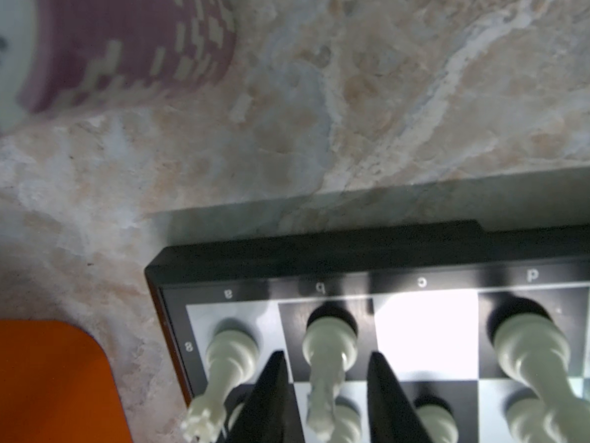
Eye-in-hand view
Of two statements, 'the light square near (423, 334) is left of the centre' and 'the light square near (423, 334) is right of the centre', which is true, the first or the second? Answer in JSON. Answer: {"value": "the second"}
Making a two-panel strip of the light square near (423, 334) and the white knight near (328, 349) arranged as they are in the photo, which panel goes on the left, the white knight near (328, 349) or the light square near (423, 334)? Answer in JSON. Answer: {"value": "the white knight"}
